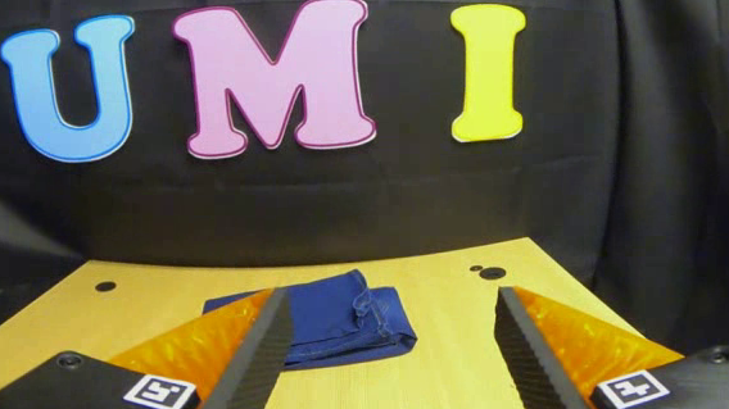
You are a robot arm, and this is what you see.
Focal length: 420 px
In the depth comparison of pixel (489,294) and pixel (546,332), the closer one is pixel (546,332).
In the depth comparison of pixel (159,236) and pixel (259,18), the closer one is pixel (259,18).
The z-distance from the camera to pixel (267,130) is 66.3 cm.
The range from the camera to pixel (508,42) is 65.9 cm.
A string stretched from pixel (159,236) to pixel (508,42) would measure 78.5 cm.
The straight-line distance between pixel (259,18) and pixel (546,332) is 64.9 cm.
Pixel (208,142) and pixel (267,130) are 10.7 cm apart.
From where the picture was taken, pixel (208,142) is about 65.9 cm away.
